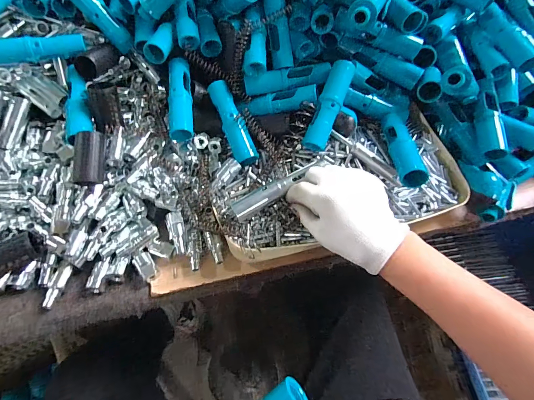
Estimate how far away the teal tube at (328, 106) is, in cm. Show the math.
Endpoints: (347, 60), (312, 150)
Physical span ≈ 12.4 cm
Apparent span = √((347 − 312)² + (150 − 60)²) = 97 px
Focal length ≈ 310 px
Distance = focal length × physical span / apparent span = 310 × 12.4 / 97 = 39.6 cm
